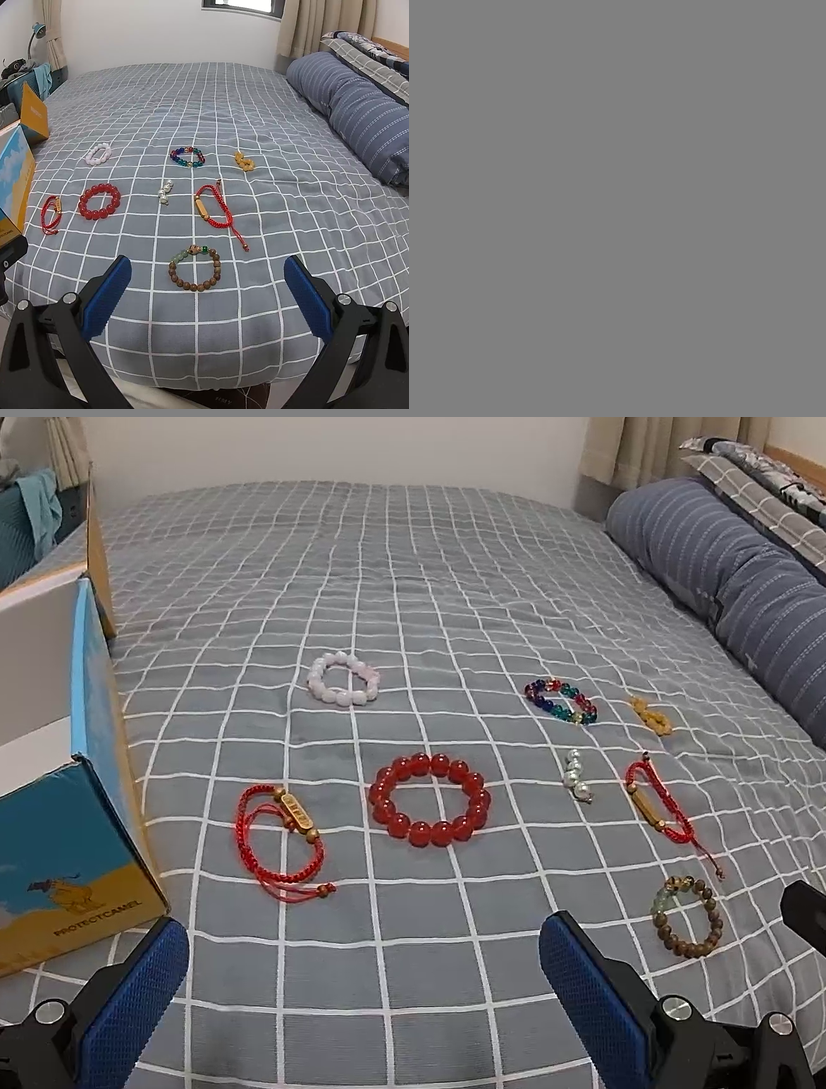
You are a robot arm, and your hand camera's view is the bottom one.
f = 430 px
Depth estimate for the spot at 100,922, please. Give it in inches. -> 6.5 inches
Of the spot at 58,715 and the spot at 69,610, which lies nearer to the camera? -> The spot at 69,610
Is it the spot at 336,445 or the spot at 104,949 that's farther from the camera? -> The spot at 336,445
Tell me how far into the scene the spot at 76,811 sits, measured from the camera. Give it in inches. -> 4.9 inches
